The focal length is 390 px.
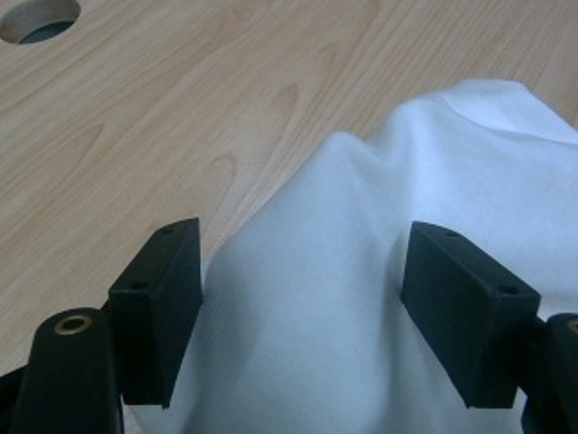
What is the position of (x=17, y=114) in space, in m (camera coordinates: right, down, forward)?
(-0.133, -0.050, 0.183)

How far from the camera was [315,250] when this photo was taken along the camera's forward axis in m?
0.12

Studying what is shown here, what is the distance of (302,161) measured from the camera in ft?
0.53

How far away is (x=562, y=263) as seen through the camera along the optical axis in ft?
0.39

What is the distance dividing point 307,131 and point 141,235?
0.270ft

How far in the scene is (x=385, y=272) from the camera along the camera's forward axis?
11.6 centimetres

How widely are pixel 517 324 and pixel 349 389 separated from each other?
42mm

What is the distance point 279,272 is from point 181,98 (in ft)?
0.37

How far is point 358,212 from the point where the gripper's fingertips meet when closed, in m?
0.03

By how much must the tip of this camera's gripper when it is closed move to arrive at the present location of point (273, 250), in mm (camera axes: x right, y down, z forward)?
(-8, 3, 7)

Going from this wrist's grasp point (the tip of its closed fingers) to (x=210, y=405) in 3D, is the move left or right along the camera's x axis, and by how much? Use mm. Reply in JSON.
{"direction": "left", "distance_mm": 22}

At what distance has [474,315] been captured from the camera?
0.07 metres

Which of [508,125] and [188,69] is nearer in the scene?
[508,125]

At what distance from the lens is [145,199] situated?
154 mm

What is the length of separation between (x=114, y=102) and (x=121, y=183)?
0.05 m

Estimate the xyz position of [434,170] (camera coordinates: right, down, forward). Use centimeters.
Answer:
(5.1, -1.6, 14.1)

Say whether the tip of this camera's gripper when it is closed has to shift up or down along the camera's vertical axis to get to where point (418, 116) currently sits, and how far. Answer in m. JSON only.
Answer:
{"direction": "up", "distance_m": 0.047}

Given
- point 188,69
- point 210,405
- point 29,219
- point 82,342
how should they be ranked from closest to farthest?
point 82,342, point 210,405, point 29,219, point 188,69

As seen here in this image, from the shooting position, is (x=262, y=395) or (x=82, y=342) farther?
(x=262, y=395)

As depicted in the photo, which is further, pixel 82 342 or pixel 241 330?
pixel 241 330

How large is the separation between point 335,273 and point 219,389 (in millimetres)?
44

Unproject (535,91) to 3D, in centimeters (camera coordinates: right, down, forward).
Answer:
(11.0, -5.6, 18.1)

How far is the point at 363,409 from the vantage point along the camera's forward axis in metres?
0.09

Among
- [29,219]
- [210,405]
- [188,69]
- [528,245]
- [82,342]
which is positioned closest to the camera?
[82,342]

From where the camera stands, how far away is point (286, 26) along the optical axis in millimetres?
212

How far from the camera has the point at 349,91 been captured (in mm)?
184

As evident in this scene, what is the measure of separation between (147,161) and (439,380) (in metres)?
0.14
